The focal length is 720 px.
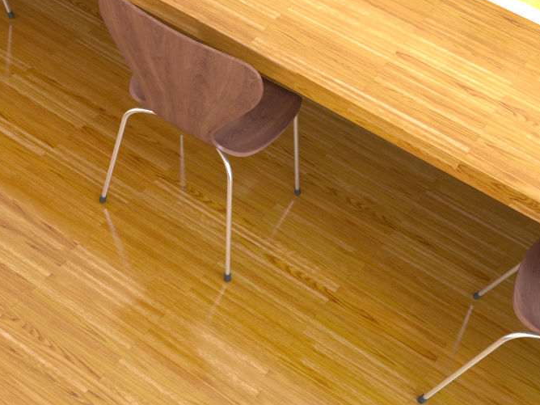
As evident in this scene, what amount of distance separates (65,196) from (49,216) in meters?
0.08

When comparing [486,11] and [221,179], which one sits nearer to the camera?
[486,11]

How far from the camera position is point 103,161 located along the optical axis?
6.63ft

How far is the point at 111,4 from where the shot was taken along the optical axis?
1.41 m

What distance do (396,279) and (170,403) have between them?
2.27ft

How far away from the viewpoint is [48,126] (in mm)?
2071

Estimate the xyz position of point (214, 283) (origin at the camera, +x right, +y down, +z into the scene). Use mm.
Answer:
(-142, 207, 1831)

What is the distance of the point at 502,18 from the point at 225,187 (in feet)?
2.75

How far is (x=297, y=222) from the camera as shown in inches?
78.3

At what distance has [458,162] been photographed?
4.54 feet

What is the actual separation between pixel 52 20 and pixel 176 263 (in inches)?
40.3

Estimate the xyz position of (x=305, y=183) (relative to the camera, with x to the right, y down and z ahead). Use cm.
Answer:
(10, -5, 208)

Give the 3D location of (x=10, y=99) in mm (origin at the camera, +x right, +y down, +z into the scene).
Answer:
(-769, -303, 2114)

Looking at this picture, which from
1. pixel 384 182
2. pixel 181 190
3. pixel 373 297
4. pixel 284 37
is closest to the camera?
pixel 284 37

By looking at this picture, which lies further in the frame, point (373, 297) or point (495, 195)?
point (373, 297)

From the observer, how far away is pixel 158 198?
6.47 ft

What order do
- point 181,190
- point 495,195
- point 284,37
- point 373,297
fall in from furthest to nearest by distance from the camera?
1. point 181,190
2. point 373,297
3. point 284,37
4. point 495,195

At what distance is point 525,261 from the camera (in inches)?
59.2

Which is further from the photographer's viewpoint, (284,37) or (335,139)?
(335,139)

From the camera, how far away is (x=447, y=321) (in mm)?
1864

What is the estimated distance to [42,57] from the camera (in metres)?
2.24

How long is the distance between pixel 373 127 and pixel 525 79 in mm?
372

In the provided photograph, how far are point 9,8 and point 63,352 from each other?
1.22m
